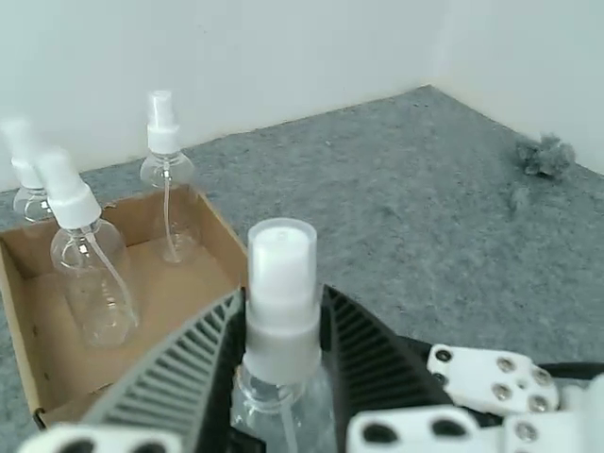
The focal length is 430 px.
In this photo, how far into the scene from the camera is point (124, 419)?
0.078m

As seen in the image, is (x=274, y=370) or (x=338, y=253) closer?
(x=274, y=370)

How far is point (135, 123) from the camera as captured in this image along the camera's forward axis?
1.855 ft

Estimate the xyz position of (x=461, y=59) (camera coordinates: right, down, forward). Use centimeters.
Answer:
(30.1, -30.0, 78.0)

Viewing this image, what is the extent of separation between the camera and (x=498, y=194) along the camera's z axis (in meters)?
0.562

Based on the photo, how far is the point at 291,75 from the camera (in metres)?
0.651

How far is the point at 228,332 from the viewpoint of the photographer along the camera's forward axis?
10.9 centimetres

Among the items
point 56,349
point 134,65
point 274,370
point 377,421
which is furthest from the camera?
point 134,65

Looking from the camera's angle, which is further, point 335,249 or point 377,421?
point 335,249

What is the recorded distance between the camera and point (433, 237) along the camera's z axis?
0.496 metres

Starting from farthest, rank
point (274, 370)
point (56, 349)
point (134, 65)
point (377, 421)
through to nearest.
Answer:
point (134, 65) → point (56, 349) → point (274, 370) → point (377, 421)

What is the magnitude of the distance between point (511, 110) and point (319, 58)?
1.111 ft

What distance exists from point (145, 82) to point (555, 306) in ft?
1.745

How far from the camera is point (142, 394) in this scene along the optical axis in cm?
8.4

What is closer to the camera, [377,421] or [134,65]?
[377,421]

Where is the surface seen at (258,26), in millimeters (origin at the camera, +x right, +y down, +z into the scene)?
(-49, -262, 568)

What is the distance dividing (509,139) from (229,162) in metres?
0.436

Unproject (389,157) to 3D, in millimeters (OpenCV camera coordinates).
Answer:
(130, -95, 596)

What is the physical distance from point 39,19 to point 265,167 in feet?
0.938

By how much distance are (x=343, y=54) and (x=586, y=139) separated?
1.255ft

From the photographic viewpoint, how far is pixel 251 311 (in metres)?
0.124

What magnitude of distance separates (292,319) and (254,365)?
0.020m

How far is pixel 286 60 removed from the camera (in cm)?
63.0
